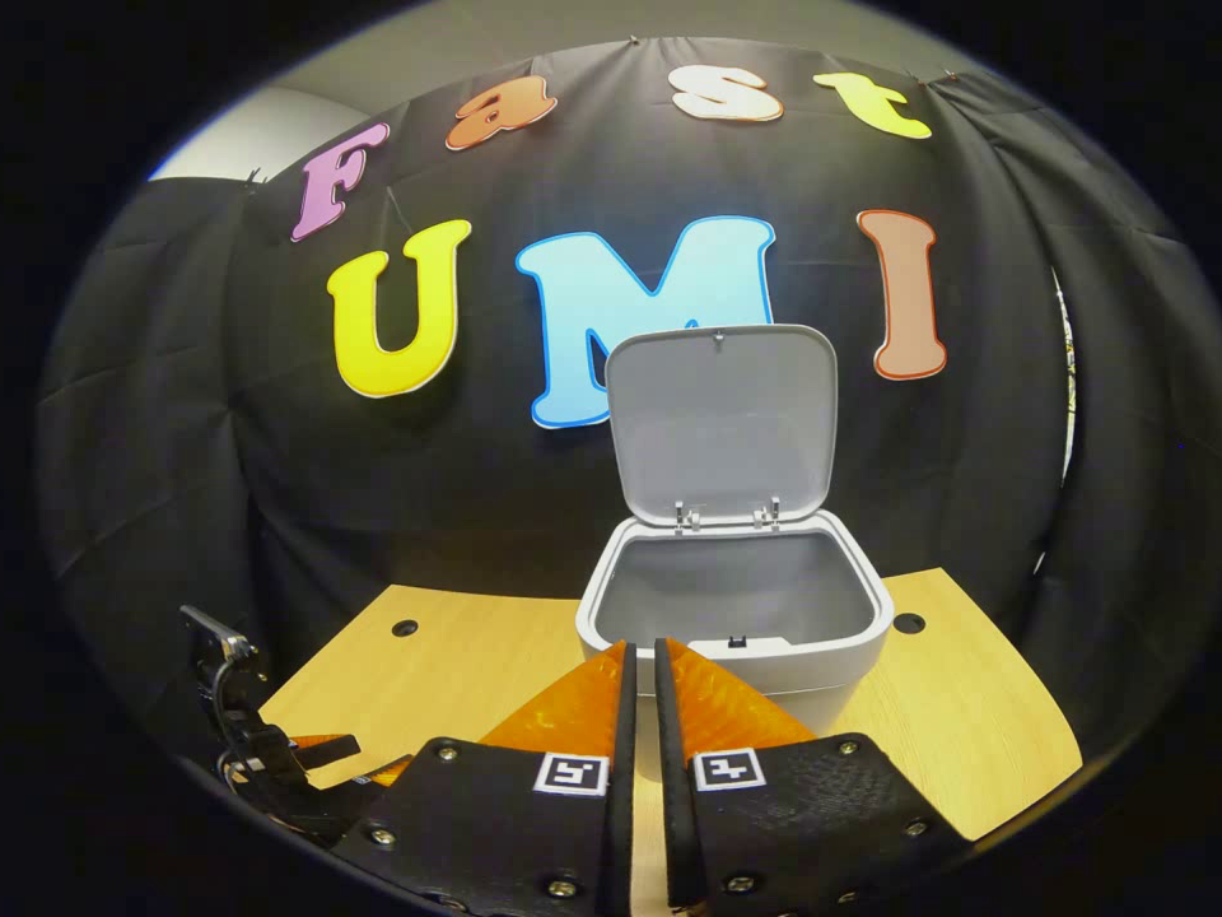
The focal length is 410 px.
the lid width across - 18.9 centimeters
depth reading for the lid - 31.8 centimeters
